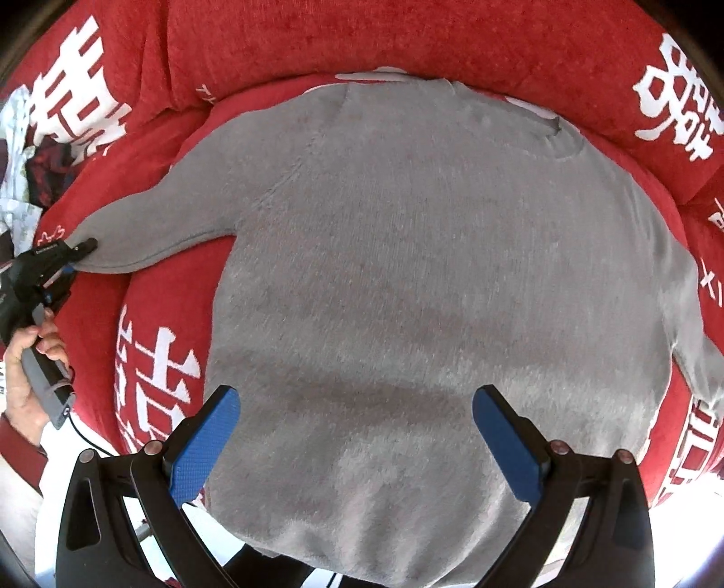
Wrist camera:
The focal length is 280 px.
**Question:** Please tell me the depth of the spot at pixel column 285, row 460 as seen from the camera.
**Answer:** Approximately 16.4 cm.

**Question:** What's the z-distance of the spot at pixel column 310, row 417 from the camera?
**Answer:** Approximately 16.5 cm.

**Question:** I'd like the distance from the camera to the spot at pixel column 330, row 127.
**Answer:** Approximately 20.9 cm.

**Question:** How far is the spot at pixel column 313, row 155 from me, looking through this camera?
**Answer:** Approximately 20.2 cm.

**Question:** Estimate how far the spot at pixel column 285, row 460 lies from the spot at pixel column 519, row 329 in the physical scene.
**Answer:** Approximately 18.0 cm.

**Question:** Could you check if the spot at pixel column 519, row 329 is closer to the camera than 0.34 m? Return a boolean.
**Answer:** True

